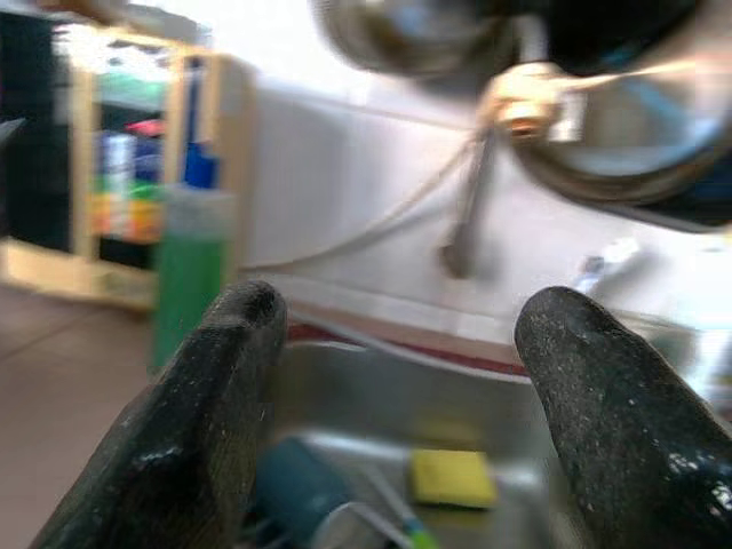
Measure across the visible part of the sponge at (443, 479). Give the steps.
True size ≈ 10.7 cm
Endpoints: (406, 477), (494, 482)
Size in pixels = √((494 - 406)² + (482 - 477)²) = 88 px
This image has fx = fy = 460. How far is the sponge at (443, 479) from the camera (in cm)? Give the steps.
Depth = focal length · true size / size in pixels = 460 · 10.7 / 88 = 55.9 cm
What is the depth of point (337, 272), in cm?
64.2
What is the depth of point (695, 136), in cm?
47.7
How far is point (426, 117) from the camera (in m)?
0.582
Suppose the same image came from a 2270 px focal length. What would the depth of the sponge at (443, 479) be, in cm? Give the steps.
Depth = focal length · true size / size in pixels = 2270 · 10.7 / 88 = 276.0 cm
